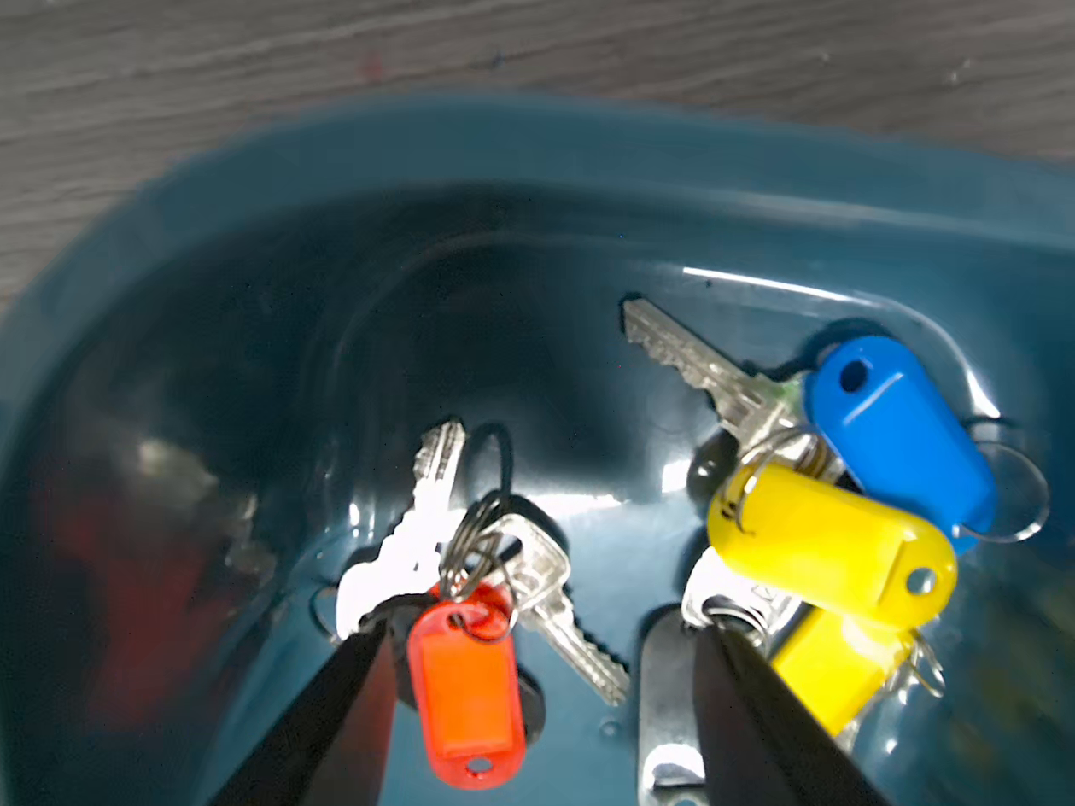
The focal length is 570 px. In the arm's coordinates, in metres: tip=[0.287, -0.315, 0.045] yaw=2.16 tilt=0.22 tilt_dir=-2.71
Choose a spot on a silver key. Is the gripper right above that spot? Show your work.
Silver key: pixel (538, 572)
Where the gripper would land: (525, 570)
Offset right in the picture ≈ 0.003 m
Offset up in the picture ≈ -0.001 m
Picture right, in the arm's axes = (cos(yaw), sin(yaw)) = (cos(2.16), sin(2.16)) = (-0.556, 0.831)
Picture up, in the arm's axes = (-sin(yaw), cos(yaw)) = (-0.831, -0.556)
Move = offset right × picture right + offset up × picture up = 0.003 × (-0.556, 0.831) + (-0.001) × (-0.831, -0.556) = (-0.001, 0.003) m
Goal = tip + move = (0.287, -0.315) + (-0.001, 0.003) = (0.286, -0.312) m
Distance to move = √((-0.001)² + 0.003²) = 0.003 m
Lined up (within 0.02 m)? 0.003 < 0.02, so yes
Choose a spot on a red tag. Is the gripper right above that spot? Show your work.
Red tag: pixel (464, 672)
Where the gripper would land: (525, 570)
Offset right in the picture ≈ -0.013 m
Offset up in the picture ≈ -0.017 m
Picture right, in the arm's axes = (cos(yaw), sin(yaw)) = (cos(2.16), sin(2.16)) = (-0.556, 0.831)
Picture up, in the arm's axes = (-sin(yaw), cos(yaw)) = (-0.831, -0.556)
Move = offset right × picture right + offset up × picture up = -0.013 × (-0.556, 0.831) + (-0.017) × (-0.831, -0.556) = (0.021, -0.001) m
Goal = tip + move = (0.287, -0.315) + (0.021, -0.001) = (0.308, -0.316) m
Distance to move = √(0.021² + (-0.001)²) = 0.021 m
Lined up (within 0.02 m)? 0.021 ≥ 0.02, so no
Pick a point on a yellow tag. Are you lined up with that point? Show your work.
Yellow tag: pixel (805, 537)
Where the gripper would land: (525, 570)
Offset right in the picture ≈ 0.050 m
Offset up in the picture ≈ 0.014 m
Picture right, in the arm's axes = (cos(yaw), sin(yaw)) = (cos(2.16), sin(2.16)) = (-0.556, 0.831)
Picture up, in the arm's axes = (-sin(yaw), cos(yaw)) = (-0.831, -0.556)
Move = offset right × picture right + offset up × picture up = 0.050 × (-0.556, 0.831) + 0.014 × (-0.831, -0.556) = (-0.039, 0.034) m
Goal = tip + move = (0.287, -0.315) + (-0.039, 0.034) = (0.248, -0.281) m
Distance to move = √((-0.039)² + 0.034²) = 0.052 m
Lined up (within 0.02 m)? 0.052 ≥ 0.02, so no
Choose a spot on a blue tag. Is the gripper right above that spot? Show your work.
Blue tag: pixel (908, 452)
Where the gripper would land: (525, 570)
Offset right in the picture ≈ 0.069 m
Offset up in the picture ≈ 0.028 m
Picture right, in the arm's axes = (cos(yaw), sin(yaw)) = (cos(2.16), sin(2.16)) = (-0.556, 0.831)
Picture up, in the arm's axes = (-sin(yaw), cos(yaw)) = (-0.831, -0.556)
Move = offset right × picture right + offset up × picture up = 0.069 × (-0.556, 0.831) + 0.028 × (-0.831, -0.556) = (-0.062, 0.042) m
Goal = tip + move = (0.287, -0.315) + (-0.062, 0.042) = (0.225, -0.273) m
Distance to move = √((-0.062)² + 0.042²) = 0.075 m
Lined up (within 0.02 m)? 0.075 ≥ 0.02, so no
